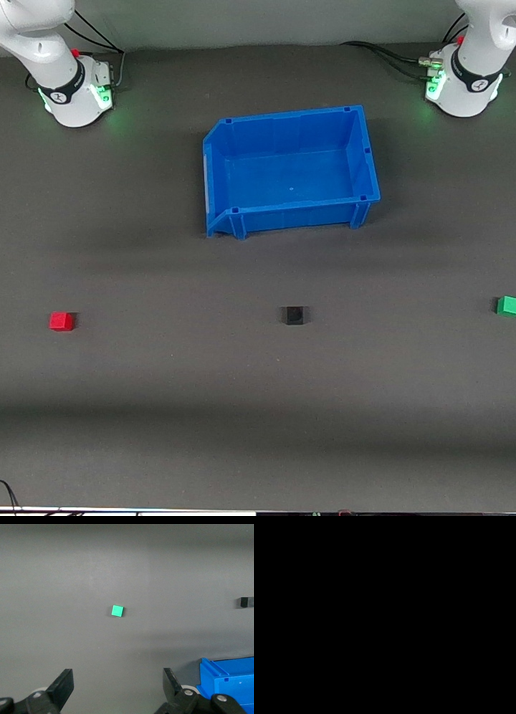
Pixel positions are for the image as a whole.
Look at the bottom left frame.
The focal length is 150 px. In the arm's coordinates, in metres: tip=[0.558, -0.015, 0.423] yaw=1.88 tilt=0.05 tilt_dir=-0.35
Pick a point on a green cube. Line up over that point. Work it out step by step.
Green cube: at (117, 610)
Spot straight below the gripper: (128, 622)
Error right in the picture ≈ -0.040 m
Error up in the picture ≈ 0.049 m
Picture right, in the arm's axes = (cos(yaw), sin(yaw)) = (cos(1.88), sin(1.88)) = (-0.304, 0.953)
Picture up, in the arm's axes = (-sin(yaw), cos(yaw)) = (-0.953, -0.304)
Move = error right × picture right + error up × picture up = -0.040 × (-0.304, 0.953) + 0.049 × (-0.953, -0.304) = (-0.035, -0.053) m
Goal = tip + move = (0.558, -0.015) + (-0.035, -0.053) = (0.523, -0.068) m
Distance to move = √((-0.035)² + (-0.053)²) = 0.064 m
Lined up before the move (within 0.02 m)? 0.064 ≥ 0.02, so no
